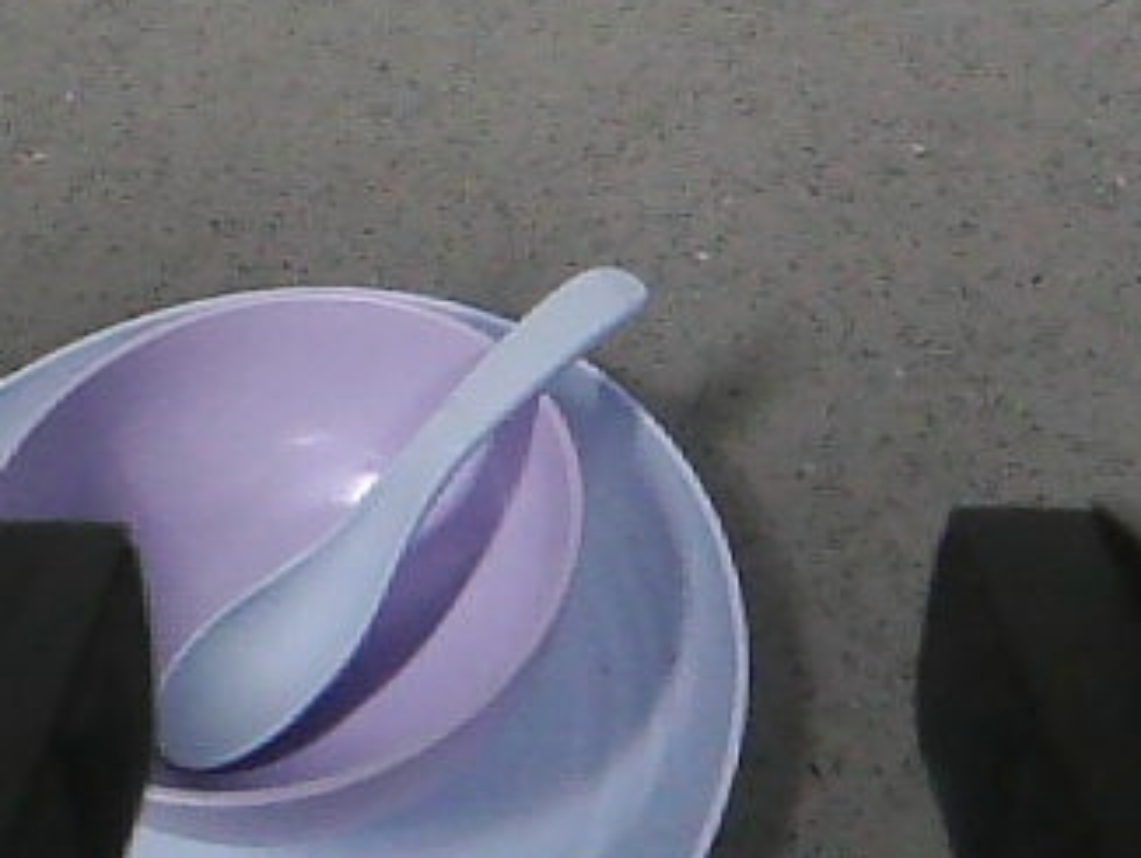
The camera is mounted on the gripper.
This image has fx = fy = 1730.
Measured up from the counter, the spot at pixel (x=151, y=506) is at 2.6 cm.
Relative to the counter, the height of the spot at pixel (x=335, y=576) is 2.4 cm.
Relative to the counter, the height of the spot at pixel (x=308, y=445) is 1.6 cm.
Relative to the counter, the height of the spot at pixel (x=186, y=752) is 1.6 cm.
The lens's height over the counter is 36.2 cm.
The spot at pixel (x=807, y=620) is 0.0 cm above the counter.
